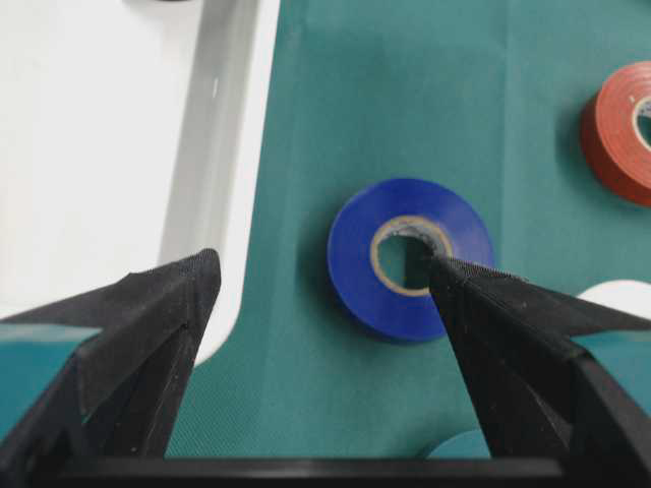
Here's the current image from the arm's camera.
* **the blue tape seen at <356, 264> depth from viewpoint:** 28.1 cm
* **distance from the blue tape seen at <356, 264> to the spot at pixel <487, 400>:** 15.8 cm
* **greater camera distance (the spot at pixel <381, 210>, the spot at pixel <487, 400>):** the spot at pixel <381, 210>
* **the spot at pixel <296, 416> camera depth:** 27.4 cm
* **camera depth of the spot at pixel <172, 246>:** 29.0 cm
